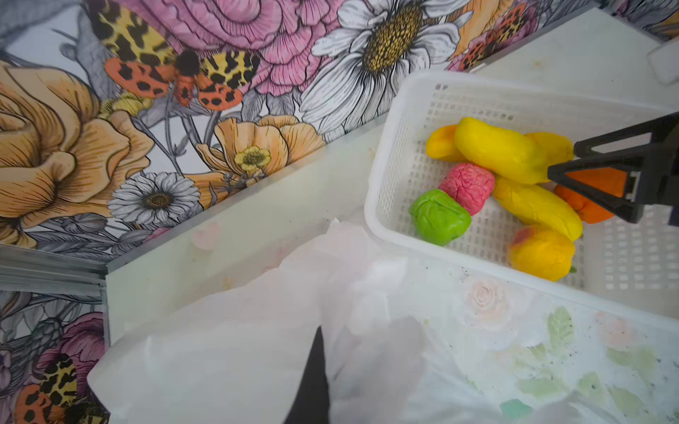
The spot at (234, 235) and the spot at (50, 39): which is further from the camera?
the spot at (234, 235)
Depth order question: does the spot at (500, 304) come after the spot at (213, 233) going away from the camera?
no
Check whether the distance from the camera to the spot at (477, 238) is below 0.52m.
yes
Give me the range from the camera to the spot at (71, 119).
0.26m
